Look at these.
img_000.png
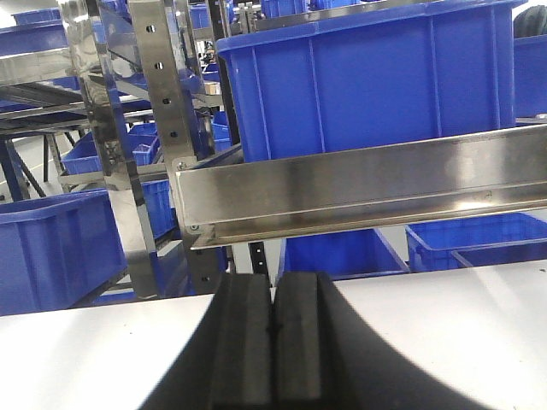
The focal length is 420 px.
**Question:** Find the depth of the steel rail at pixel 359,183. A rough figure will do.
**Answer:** Depth: 0.51 meters.

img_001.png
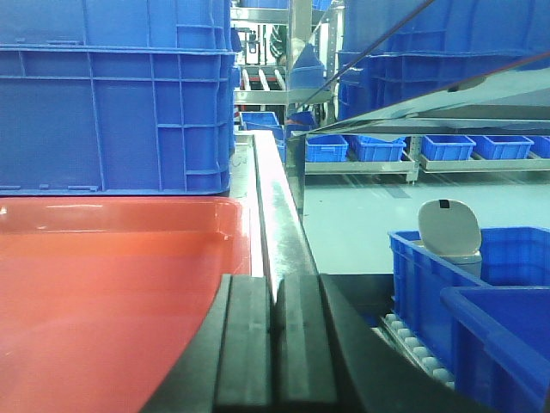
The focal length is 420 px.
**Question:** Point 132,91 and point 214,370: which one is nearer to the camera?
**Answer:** point 214,370

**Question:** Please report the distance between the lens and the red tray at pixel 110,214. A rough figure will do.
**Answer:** Roughly 0.41 meters.

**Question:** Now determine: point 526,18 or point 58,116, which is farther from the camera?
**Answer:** I think point 58,116.

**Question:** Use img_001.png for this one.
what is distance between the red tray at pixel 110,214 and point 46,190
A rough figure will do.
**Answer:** Roughly 0.13 meters.

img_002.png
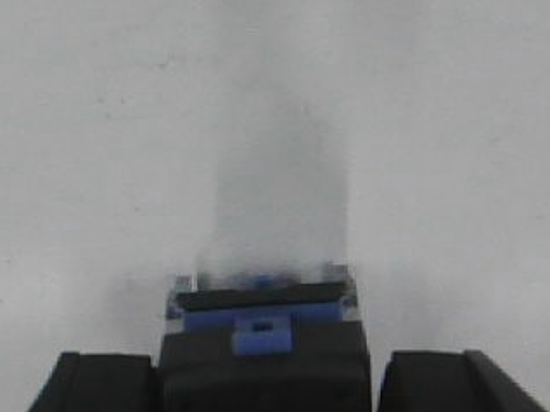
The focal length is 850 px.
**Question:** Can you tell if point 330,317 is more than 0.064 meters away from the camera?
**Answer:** yep

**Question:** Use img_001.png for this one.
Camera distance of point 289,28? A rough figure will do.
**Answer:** 0.94 meters, roughly.

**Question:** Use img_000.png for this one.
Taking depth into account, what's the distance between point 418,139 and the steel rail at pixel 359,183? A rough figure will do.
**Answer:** The distance is about 0.09 meters.

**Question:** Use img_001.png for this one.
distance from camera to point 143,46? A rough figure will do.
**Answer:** Estimated at 0.45 meters.

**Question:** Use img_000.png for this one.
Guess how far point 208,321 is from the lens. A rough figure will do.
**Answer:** 0.09 meters or so.

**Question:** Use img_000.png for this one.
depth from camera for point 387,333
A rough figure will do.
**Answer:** 0.44 meters.

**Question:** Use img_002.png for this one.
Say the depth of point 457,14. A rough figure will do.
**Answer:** Approximately 0.14 meters.

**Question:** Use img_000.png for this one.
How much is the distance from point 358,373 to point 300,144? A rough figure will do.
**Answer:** Around 0.46 meters, point to point.

